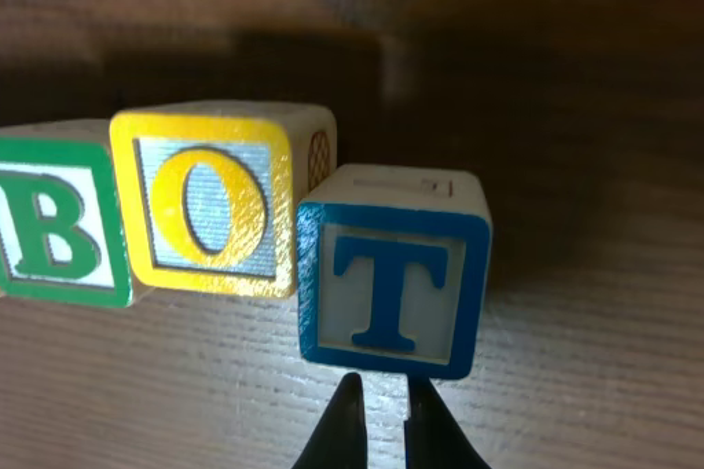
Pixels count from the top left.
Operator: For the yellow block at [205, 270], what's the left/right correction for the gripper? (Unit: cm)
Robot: left: 2.8 cm
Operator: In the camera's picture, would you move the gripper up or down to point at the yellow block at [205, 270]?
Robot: up
